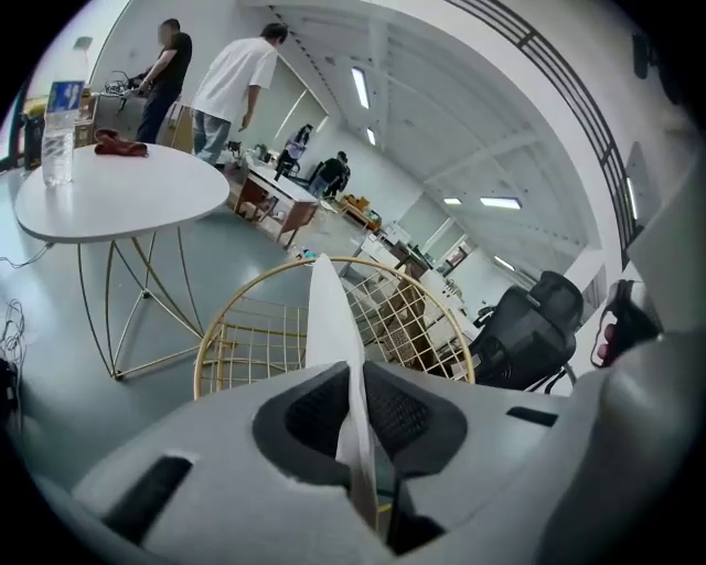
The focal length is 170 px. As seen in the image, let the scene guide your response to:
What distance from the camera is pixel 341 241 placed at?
3552 millimetres

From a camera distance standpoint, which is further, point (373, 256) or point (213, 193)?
point (373, 256)

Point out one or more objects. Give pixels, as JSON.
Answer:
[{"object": "cushion", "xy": [330, 320]}, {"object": "chair", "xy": [527, 331]}]

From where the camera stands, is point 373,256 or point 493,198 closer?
point 373,256

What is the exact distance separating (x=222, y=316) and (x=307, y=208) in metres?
1.482

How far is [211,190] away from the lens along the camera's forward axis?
26.0 cm

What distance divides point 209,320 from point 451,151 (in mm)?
4360

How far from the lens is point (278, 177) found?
119.1cm

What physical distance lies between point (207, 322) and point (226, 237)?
0.766 metres

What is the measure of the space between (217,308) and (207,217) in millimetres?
931

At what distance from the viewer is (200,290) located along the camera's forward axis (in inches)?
29.03

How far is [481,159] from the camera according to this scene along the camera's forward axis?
198.7 cm

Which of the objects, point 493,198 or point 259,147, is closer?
point 493,198

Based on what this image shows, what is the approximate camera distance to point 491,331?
72.6 cm

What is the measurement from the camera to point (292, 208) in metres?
1.267

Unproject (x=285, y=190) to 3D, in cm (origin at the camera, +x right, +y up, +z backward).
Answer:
(-56.4, 75.9, -123.0)

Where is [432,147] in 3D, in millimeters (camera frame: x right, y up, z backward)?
(1789, 3014, -2927)

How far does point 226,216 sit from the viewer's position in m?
1.263
